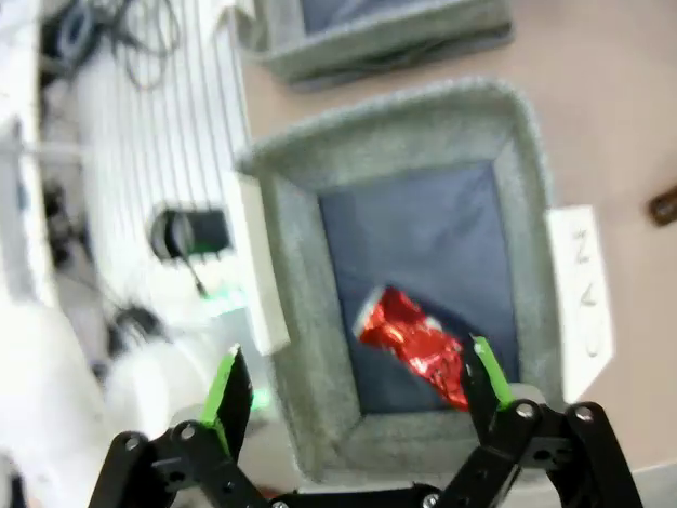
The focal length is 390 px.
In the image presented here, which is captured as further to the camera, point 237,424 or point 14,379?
point 14,379

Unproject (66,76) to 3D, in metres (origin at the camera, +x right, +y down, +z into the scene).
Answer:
(-0.616, -0.408, 0.678)

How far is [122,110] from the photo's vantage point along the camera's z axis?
627mm

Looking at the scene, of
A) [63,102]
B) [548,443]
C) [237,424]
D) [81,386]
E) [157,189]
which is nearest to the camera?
[548,443]

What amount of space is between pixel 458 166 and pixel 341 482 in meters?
0.285

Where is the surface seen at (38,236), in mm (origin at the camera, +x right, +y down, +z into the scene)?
(-575, -38, 601)

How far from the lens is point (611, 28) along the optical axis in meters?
0.260

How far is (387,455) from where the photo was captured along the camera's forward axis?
1.044 feet

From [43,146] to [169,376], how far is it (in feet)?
1.869

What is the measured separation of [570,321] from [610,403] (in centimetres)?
16.5

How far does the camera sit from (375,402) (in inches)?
14.43

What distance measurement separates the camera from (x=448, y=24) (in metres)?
0.252

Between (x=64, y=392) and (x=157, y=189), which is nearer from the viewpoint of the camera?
(x=64, y=392)

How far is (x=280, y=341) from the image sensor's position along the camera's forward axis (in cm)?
30.7

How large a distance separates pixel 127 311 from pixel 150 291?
0.241 ft

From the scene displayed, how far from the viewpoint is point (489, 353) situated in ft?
0.403

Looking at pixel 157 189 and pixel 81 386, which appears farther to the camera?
pixel 157 189

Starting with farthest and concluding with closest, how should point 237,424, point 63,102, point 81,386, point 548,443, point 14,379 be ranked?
1. point 63,102
2. point 81,386
3. point 14,379
4. point 237,424
5. point 548,443

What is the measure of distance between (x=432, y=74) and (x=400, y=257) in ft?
0.557

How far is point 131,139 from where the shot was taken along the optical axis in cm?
62.6

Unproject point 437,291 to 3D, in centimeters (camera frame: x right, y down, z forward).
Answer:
(8.6, 3.2, 33.7)

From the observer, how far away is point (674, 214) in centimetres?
23.5

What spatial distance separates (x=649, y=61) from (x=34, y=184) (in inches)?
37.01
